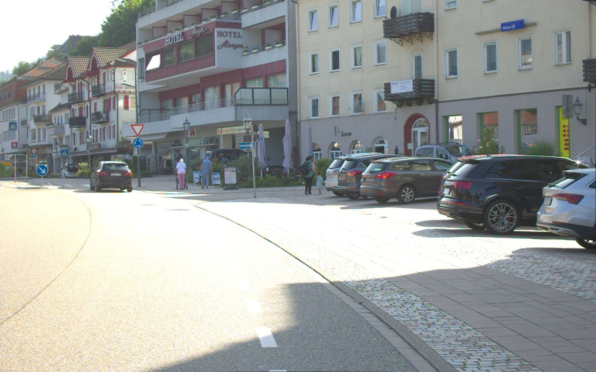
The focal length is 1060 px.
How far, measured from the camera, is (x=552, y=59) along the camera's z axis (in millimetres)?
51779

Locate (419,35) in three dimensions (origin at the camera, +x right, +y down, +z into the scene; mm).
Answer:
(6993, -8265, 60136)

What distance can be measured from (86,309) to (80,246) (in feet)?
28.5

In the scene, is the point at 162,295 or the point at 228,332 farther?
the point at 162,295

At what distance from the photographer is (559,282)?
13.5 meters

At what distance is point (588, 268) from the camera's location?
15084 mm

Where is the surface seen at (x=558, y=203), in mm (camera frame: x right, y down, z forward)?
(4486, 359, 18171)

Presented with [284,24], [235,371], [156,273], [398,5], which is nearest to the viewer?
[235,371]

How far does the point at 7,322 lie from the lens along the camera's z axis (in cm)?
1051

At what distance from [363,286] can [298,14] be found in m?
60.2

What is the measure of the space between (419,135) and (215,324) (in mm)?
51351

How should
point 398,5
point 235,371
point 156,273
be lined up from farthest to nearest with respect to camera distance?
point 398,5 → point 156,273 → point 235,371

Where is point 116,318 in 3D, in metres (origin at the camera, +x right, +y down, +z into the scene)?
(-1.82, 1.38, 10.82)

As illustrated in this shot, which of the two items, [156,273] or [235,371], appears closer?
[235,371]

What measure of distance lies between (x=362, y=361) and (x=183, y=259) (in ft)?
30.3

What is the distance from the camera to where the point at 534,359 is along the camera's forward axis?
27.8 ft

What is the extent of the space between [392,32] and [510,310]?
5282 centimetres

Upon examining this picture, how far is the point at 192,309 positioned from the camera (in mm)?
11442

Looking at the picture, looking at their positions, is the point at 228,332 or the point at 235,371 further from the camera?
the point at 228,332

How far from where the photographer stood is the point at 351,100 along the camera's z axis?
2619 inches

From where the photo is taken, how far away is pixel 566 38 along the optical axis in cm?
5105

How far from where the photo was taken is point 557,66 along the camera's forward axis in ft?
169

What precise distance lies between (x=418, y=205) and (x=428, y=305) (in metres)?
21.8
